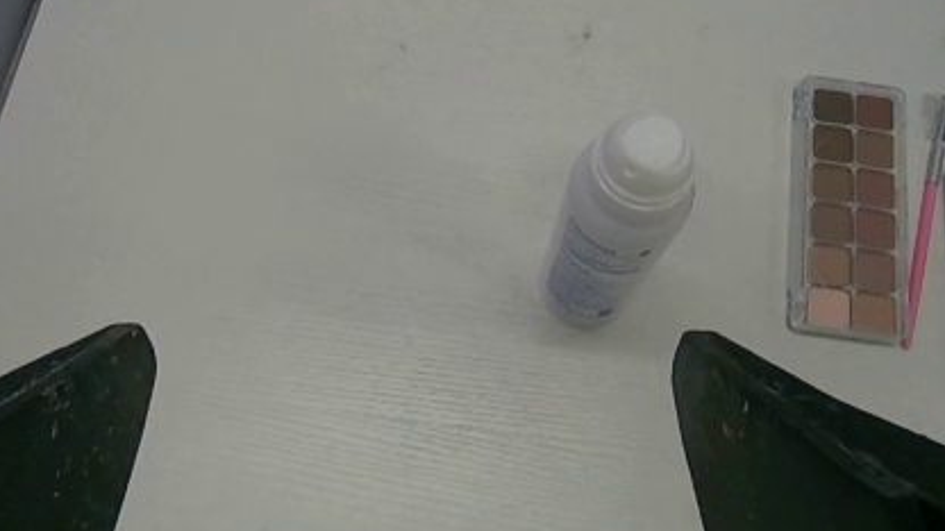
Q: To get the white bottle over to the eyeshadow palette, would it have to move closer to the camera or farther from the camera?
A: Farther
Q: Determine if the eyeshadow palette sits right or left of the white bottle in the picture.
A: Right
